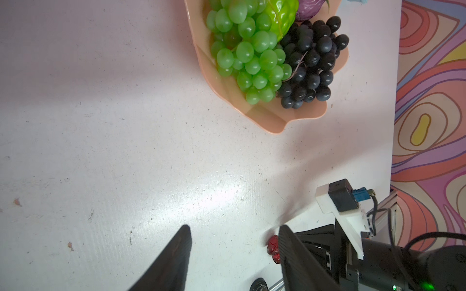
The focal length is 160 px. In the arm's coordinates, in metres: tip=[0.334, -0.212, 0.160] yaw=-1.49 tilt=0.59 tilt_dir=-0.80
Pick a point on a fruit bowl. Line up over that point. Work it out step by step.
Fruit bowl: at (269, 115)
Going straight down, the gripper lands at: (182, 172)
Offset right in the picture ~ 0.107 m
Offset up in the picture ~ 0.073 m
Picture right, in the arm's axes = (cos(yaw), sin(yaw)) = (cos(-1.49), sin(-1.49)) = (0.081, -0.997)
Picture up, in the arm's axes = (-sin(yaw), cos(yaw)) = (0.997, 0.081)
Move = offset right * picture right + offset up * picture up = 0.107 * (0.081, -0.997) + 0.073 * (0.997, 0.081) = (0.081, -0.101) m
New position = tip + move = (0.334, -0.212) + (0.081, -0.101) = (0.415, -0.313) m
Length of the move = sqrt(0.081**2 + (-0.101)**2) = 0.129 m
Lined up before the move (within 0.02 m)? 0.129 >= 0.02, so no
